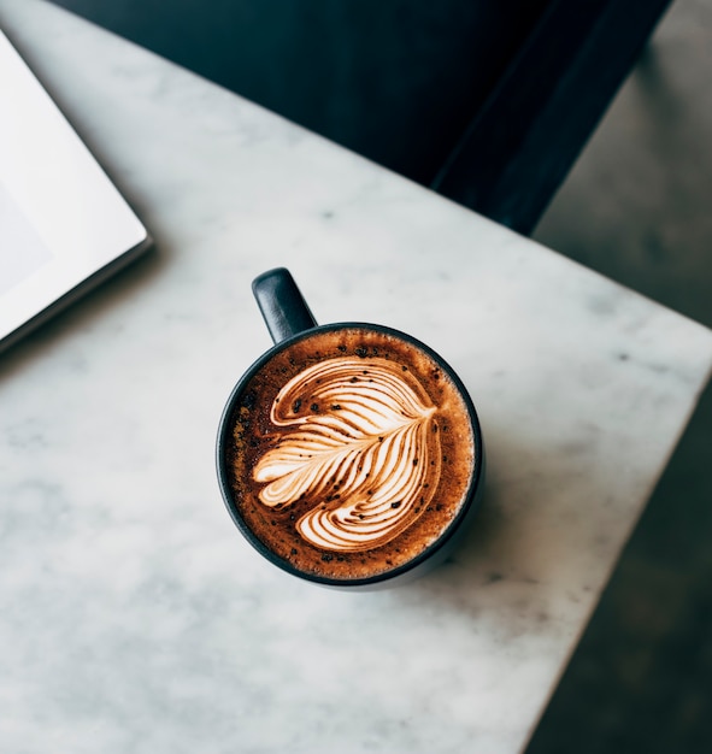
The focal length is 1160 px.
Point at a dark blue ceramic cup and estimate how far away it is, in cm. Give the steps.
Position in the image: (289, 333)
Opposite edges: (253, 282), (422, 573)
Apparent size = √((422 - 253)² + (573 - 282)²) = 337 px
Physical size ≈ 11.2 cm
Distance from the camera = focal length · physical size / apparent size = 1160 · 11.2 / 337 = 38.6 cm
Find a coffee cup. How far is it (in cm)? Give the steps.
Position in the image: (347, 448)
Opposite edges: (258, 277), (415, 576)
Apparent size = √((415 - 258)² + (576 - 277)²) = 338 px
Physical size ≈ 11.2 cm
Distance from the camera = focal length · physical size / apparent size = 1160 · 11.2 / 338 = 38.4 cm
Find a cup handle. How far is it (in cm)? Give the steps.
Position in the image: (282, 304)
Opposite edges: (265, 272), (295, 334)
Apparent size = √((295 - 265)² + (334 - 272)²) = 69 px
Physical size ≈ 2.3 cm
Distance from the camera = focal length · physical size / apparent size = 1160 · 2.3 / 69 = 38.7 cm
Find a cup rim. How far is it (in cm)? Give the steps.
Position in the image: (389, 572)
Opposite edges: (218, 425), (478, 498)
Apparent size = √((478 - 218)² + (498 - 425)²) = 270 px
Physical size ≈ 8.5 cm
Distance from the camera = focal length · physical size / apparent size = 1160 · 8.5 / 270 = 36.5 cm
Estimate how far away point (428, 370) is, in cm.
38.5
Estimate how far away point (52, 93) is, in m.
0.478
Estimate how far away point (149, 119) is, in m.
0.474
